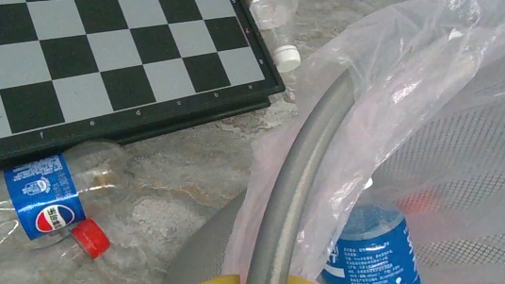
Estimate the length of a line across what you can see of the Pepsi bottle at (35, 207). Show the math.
True span ≈ 6.2 cm
Edge pixels: (23, 165), (47, 244)
Apparent span = √((47 - 23)² + (244 - 165)²) = 83 px
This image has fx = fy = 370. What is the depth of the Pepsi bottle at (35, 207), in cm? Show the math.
Distance from the camera = focal length · true span / apparent span = 370 · 6.2 / 83 = 27.6 cm
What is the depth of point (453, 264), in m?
0.264
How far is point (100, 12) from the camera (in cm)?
34.8
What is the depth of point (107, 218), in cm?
33.2
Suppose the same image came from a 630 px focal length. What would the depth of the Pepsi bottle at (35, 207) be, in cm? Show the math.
Distance from the camera = focal length · true span / apparent span = 630 · 6.2 / 83 = 47.1 cm
